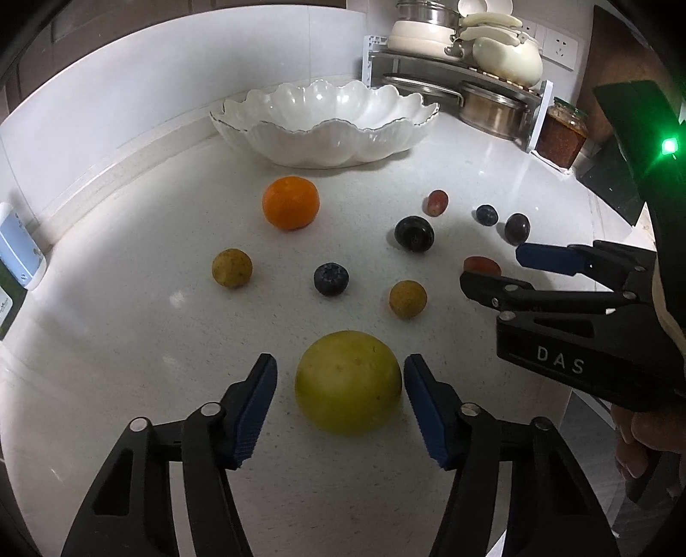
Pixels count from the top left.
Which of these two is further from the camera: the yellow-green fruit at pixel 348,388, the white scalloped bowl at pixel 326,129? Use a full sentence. Comparing how far the yellow-green fruit at pixel 348,388 and the white scalloped bowl at pixel 326,129 are from the camera, the farther is the white scalloped bowl.
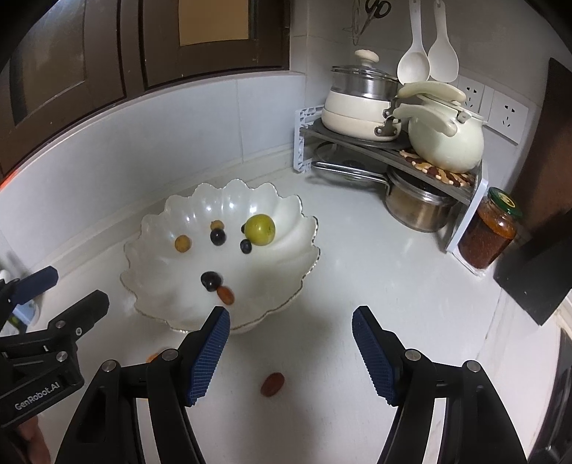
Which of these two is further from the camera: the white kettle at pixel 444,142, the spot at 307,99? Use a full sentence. Comparing how far the white kettle at pixel 444,142 and the spot at 307,99 are from the camera, the farther is the spot at 307,99.
